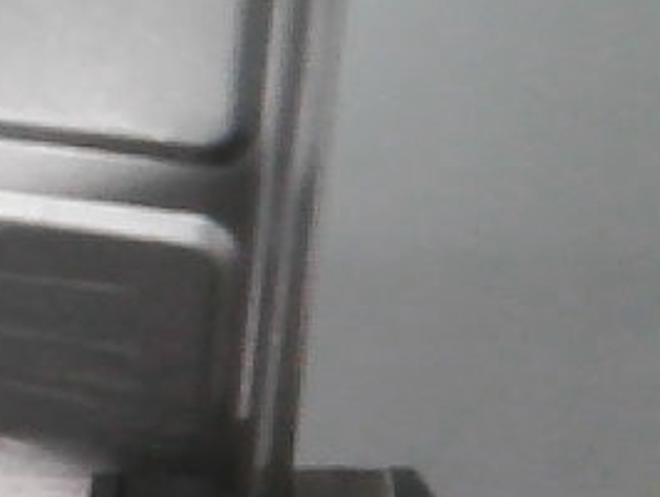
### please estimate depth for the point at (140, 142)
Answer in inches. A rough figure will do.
5 inches.

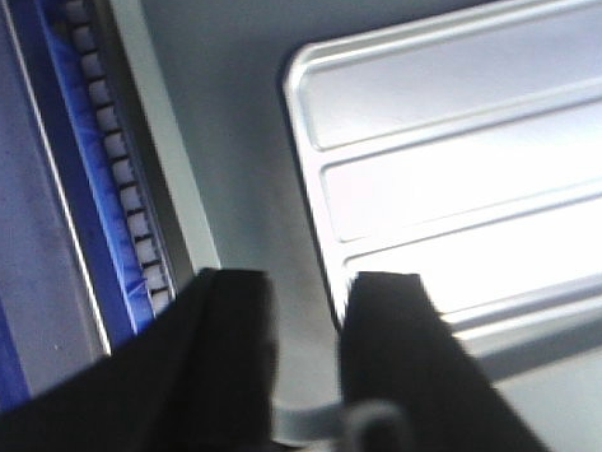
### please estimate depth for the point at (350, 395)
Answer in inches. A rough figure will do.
4 inches.

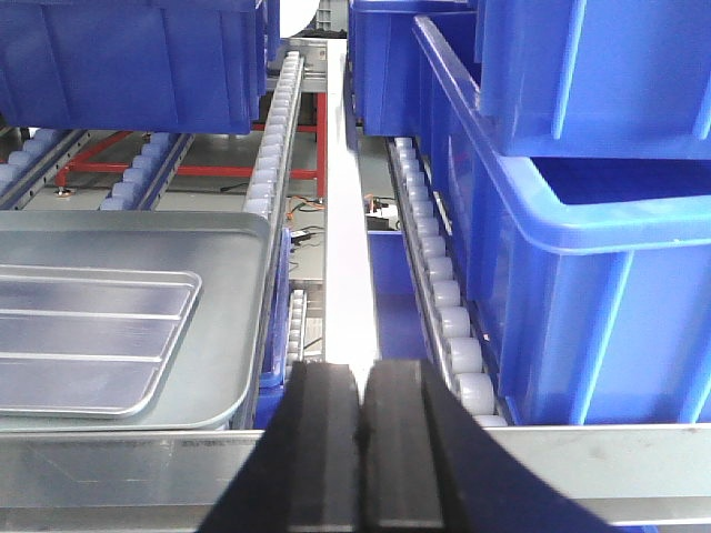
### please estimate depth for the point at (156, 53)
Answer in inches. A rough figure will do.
25 inches.

